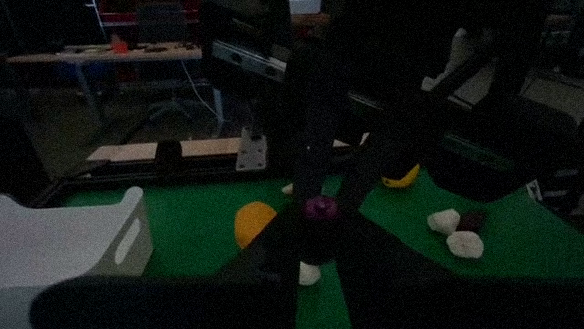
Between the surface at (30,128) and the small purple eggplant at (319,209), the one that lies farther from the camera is the surface at (30,128).
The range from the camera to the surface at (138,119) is 2.99m.
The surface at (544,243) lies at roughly 0.36m from the camera.
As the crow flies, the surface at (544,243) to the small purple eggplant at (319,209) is 0.40m.
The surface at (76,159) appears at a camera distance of 2.33m.
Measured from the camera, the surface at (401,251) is 0.07m away.
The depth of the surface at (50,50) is 2.46m.
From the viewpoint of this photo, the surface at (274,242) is 0.07m away.
